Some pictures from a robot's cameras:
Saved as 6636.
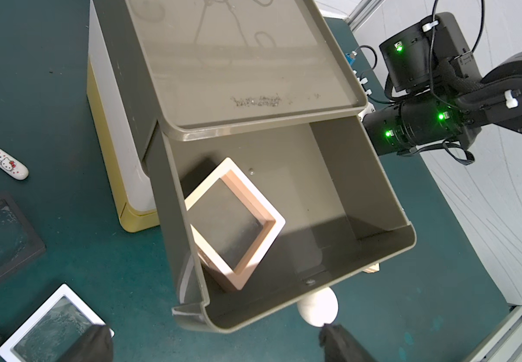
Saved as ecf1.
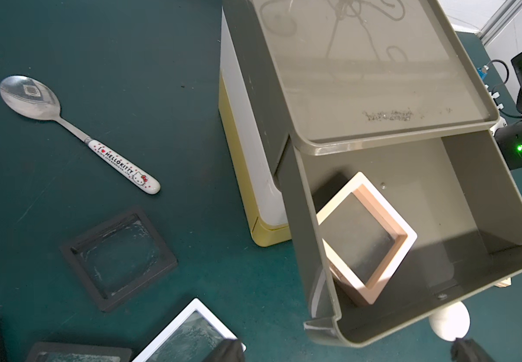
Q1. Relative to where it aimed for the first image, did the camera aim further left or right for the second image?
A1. Left

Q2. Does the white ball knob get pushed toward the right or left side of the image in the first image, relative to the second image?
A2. Left

